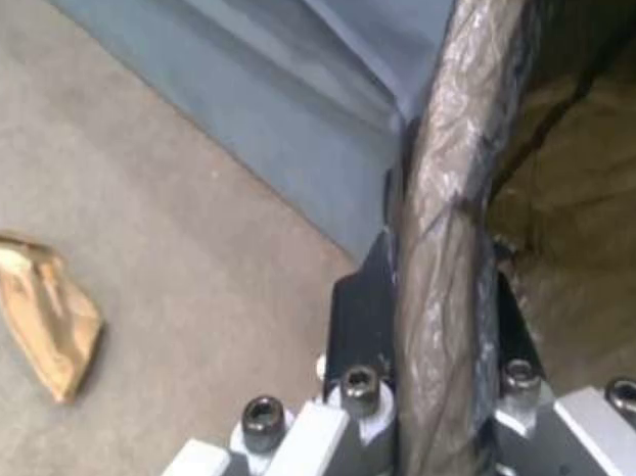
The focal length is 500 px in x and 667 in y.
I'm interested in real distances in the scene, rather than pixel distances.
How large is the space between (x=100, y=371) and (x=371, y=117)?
349mm

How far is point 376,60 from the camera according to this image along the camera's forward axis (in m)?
0.420

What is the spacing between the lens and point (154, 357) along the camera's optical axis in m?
0.564

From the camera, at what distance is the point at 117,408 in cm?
52.9

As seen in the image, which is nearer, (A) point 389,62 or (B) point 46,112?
(A) point 389,62

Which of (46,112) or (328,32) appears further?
(46,112)

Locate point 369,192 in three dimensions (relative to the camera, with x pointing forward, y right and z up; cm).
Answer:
(55.1, 5.9, 3.7)

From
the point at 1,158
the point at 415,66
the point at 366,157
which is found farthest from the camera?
the point at 1,158

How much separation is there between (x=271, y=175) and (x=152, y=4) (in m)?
0.233

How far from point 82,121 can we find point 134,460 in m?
0.435

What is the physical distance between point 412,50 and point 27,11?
0.816m

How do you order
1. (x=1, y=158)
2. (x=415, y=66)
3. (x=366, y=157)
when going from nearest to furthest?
(x=415, y=66) < (x=366, y=157) < (x=1, y=158)

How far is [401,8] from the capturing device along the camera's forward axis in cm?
41.0

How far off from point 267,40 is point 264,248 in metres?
0.206

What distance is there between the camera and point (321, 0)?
0.445 m

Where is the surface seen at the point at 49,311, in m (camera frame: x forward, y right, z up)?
(0.534, -0.269, -0.056)

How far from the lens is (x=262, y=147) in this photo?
26.26 inches

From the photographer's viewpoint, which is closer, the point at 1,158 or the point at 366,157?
the point at 366,157

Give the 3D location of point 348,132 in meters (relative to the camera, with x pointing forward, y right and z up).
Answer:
(0.529, 0.033, 0.083)

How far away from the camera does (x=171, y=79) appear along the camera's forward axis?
0.761m

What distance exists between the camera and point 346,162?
0.557 metres

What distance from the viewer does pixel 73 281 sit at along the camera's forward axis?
0.599m

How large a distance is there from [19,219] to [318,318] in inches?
15.12
